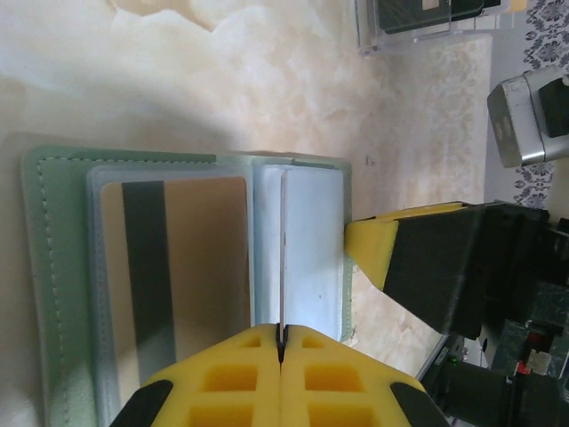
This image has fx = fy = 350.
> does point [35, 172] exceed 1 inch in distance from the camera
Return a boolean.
true
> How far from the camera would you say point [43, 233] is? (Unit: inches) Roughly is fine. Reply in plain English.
In this image, the depth of point [43, 233] is roughly 3 inches.
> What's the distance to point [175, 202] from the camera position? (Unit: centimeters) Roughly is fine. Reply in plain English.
The range from the camera to point [175, 202] is 10 centimeters.
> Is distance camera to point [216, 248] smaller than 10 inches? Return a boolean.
true
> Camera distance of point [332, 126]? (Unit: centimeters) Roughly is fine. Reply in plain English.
The range from the camera to point [332, 126] is 19 centimeters.
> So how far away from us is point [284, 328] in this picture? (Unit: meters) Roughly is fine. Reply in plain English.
Point [284, 328] sits 0.09 meters from the camera.
